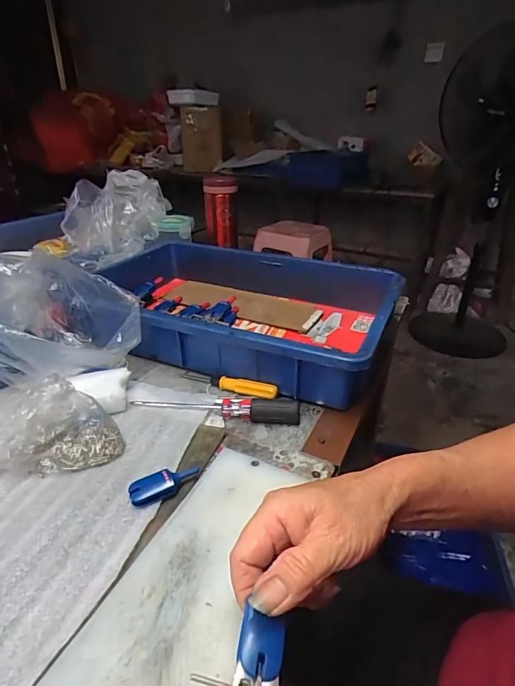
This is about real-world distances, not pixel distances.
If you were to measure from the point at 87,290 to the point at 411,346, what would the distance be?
5.860 feet

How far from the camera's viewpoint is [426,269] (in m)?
2.421

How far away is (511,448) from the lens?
28.6 centimetres

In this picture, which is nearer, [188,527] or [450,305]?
[188,527]

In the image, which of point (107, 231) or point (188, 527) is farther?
point (107, 231)

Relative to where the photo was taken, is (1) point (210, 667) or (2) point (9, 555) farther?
(2) point (9, 555)

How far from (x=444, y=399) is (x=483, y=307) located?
92.4cm

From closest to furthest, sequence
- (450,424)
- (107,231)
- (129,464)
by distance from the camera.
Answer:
(129,464) < (107,231) < (450,424)

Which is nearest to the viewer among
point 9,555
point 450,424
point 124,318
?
point 9,555

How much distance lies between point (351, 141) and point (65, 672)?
251.7 cm

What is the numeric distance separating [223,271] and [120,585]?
0.550 m

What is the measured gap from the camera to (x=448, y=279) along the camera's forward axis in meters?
2.254

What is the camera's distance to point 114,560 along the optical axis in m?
0.275

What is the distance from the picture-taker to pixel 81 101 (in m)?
2.214

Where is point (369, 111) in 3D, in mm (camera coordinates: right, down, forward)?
(616, -1272, 2196)

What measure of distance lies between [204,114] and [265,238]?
796 mm

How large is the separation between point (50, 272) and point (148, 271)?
0.790ft

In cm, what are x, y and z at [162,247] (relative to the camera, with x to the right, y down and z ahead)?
(-17.1, -17.2, 71.9)

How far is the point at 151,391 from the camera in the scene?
0.454 metres

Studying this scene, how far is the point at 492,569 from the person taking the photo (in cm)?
38.8

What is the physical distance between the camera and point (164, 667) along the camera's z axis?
0.716 ft

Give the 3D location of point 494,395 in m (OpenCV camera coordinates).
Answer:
(0.955, 0.212, 1.609)

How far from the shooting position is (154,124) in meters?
2.477
